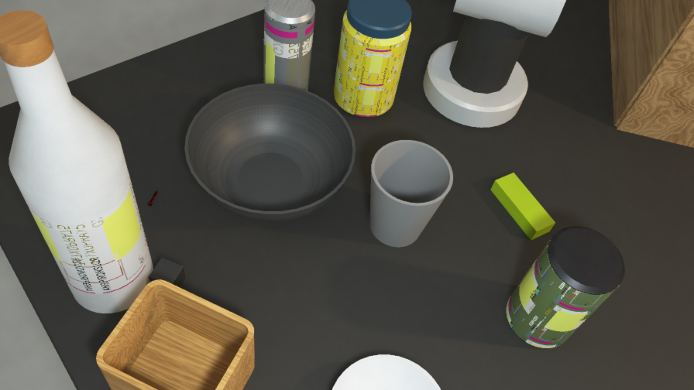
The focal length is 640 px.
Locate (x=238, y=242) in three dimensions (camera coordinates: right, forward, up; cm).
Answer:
(-11.0, 65.1, -4.8)

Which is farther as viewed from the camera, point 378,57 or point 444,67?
point 444,67

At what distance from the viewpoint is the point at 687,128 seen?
0.782 metres

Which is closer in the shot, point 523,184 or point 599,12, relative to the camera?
point 523,184

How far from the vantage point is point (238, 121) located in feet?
2.329

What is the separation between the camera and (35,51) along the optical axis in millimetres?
372

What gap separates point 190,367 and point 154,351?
3.6cm

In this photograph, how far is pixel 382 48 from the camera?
2.224ft

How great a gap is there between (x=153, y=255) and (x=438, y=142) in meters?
0.346

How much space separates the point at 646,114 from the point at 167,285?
0.592 m

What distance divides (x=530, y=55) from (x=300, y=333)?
1.671 feet

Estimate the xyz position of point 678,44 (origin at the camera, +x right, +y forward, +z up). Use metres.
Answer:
(0.358, 0.695, 0.162)

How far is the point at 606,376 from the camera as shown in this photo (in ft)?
2.007

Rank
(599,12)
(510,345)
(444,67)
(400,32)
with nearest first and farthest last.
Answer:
1. (510,345)
2. (400,32)
3. (444,67)
4. (599,12)

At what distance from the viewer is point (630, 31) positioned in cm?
83.5

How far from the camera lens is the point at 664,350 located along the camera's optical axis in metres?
0.635

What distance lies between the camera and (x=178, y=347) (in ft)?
1.897

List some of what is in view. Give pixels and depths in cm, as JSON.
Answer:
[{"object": "bowl", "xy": [269, 152], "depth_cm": 71.9}, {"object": "cup", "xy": [408, 183], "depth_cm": 67.2}, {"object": "block", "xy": [522, 206], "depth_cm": 69.7}, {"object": "can", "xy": [565, 286], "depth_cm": 53.2}]
